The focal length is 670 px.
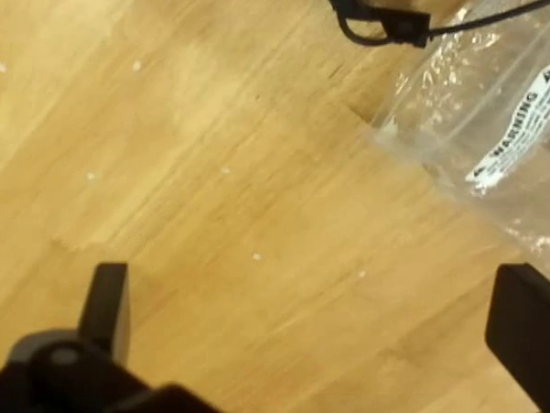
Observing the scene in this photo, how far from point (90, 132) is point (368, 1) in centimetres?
18.4

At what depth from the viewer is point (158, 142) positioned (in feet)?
1.397

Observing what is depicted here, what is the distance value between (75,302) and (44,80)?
179 millimetres

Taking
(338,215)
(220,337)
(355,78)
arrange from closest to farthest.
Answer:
(355,78) → (338,215) → (220,337)

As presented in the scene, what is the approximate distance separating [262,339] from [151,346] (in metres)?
0.088

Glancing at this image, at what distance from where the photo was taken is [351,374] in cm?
54.4

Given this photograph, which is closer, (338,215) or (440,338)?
(338,215)

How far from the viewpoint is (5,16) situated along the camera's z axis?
1.239 feet

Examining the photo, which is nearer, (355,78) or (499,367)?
(355,78)

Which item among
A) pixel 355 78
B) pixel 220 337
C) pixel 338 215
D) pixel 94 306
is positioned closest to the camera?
pixel 94 306

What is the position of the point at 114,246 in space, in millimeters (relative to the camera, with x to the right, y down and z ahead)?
(-114, 29, 469)

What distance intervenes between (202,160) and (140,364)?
19.7cm

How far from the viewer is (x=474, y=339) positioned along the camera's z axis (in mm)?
526

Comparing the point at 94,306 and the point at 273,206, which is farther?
the point at 273,206

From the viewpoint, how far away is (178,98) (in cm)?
41.0

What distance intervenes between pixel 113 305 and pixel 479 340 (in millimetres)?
446

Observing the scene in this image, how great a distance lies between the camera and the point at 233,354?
0.530m

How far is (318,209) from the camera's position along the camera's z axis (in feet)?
1.503

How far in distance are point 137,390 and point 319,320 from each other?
423 mm

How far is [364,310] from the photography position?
50.8 centimetres

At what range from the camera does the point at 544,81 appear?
0.415 metres

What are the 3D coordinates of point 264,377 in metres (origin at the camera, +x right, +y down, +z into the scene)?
(-0.009, 0.139, 0.544)

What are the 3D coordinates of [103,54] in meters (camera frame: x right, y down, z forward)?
(-0.102, -0.090, 0.393)
